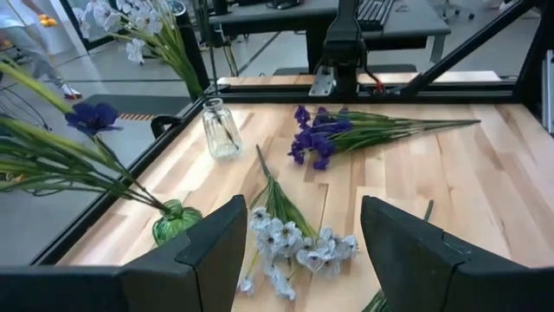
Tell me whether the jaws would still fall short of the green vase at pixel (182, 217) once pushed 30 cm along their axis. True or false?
False
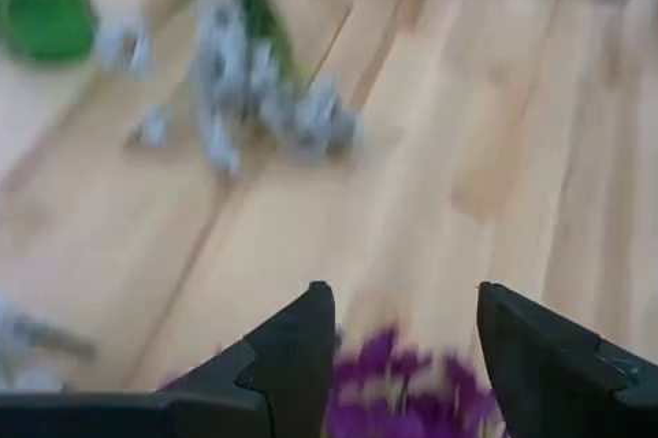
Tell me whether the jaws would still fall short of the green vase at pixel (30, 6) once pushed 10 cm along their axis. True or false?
True
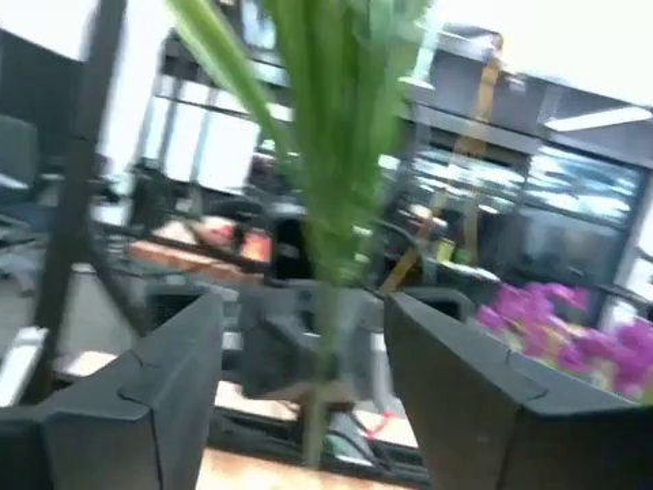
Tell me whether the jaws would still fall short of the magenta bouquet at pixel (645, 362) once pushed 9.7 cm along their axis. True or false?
True
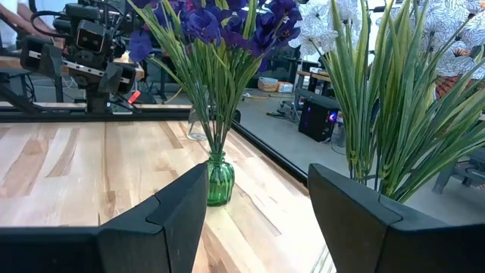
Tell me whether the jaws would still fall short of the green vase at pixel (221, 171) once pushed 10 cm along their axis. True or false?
True
